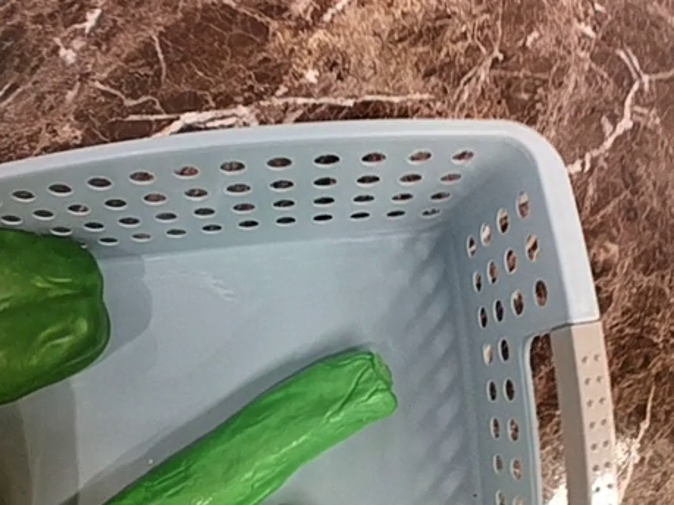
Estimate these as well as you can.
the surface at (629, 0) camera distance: 11.5 inches.
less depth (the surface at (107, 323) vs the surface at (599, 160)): The surface at (107, 323).
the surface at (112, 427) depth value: 7.5 inches.
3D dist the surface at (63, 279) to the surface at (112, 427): 2.7 inches.
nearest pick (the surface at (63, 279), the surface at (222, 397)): The surface at (63, 279).
